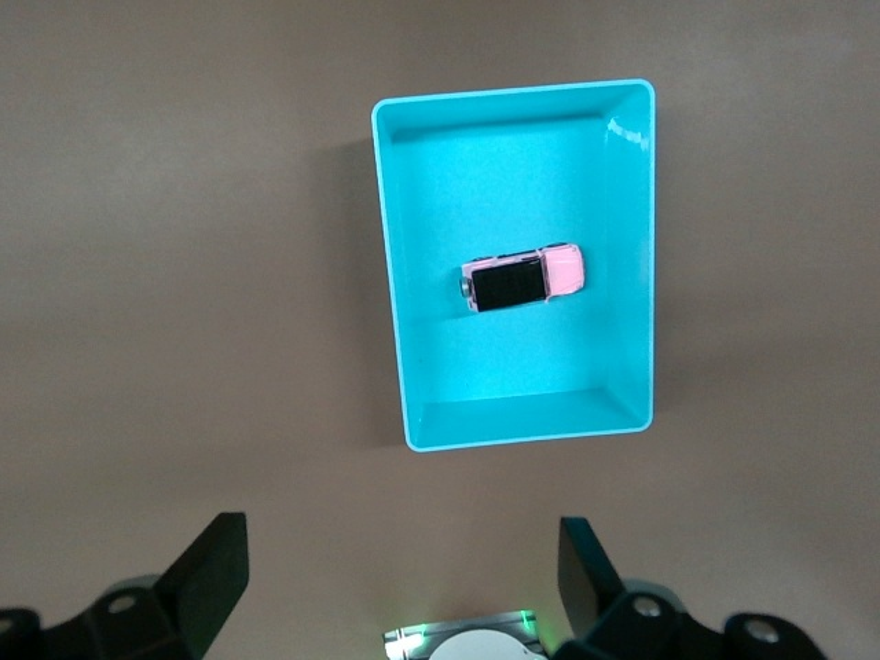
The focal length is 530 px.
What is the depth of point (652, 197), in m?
0.467
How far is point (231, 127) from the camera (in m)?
0.539
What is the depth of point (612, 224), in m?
0.547
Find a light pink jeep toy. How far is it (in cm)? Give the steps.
Position in the image: (520, 278)
Endpoints: (460, 288), (583, 265)
Size in the image = √((583 - 460)² + (288 - 265)²) = 125 px
Real size ≈ 12.9 cm
Depth = focal length × real size / size in the image = 530 × 12.9 / 125 = 54.7 cm
